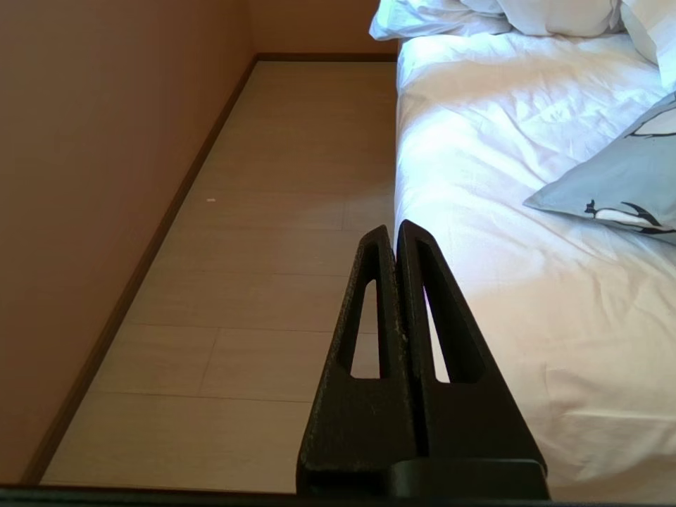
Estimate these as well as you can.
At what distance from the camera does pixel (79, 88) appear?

106.2 cm

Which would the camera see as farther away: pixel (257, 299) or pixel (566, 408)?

Pixel (257, 299)

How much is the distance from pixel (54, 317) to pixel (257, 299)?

48.7 cm

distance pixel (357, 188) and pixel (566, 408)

132.0 cm

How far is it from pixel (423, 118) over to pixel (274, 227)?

81.4 cm

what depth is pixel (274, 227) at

152.8 cm

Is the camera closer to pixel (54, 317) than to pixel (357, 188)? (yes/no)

Yes

